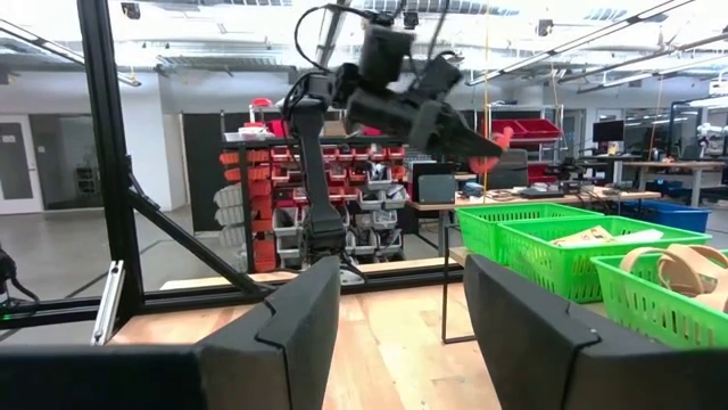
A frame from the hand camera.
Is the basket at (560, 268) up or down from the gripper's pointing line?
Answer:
down
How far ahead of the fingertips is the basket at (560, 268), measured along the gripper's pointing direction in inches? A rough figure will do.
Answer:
7
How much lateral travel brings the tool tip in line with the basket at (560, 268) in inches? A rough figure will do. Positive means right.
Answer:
6
